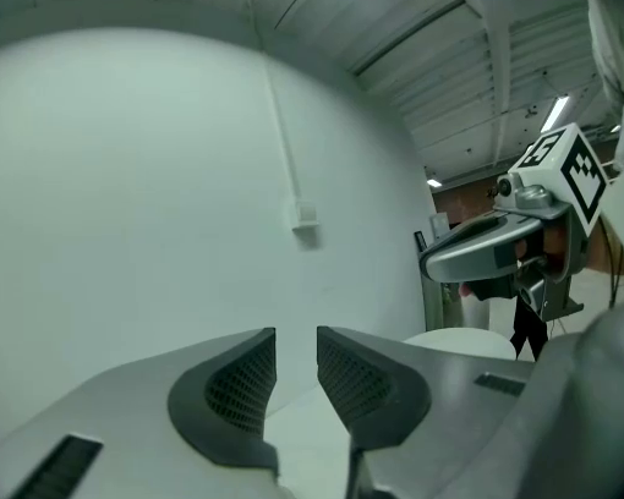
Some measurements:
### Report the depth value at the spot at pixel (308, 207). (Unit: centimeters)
56.3 centimeters, roughly.

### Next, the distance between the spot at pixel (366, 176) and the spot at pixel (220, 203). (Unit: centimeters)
The distance is about 76.7 centimeters.

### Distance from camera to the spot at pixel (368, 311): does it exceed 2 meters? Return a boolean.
False

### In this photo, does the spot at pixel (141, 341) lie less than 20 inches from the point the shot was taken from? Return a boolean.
True

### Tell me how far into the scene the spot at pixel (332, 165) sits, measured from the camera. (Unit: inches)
29.4 inches from the camera.

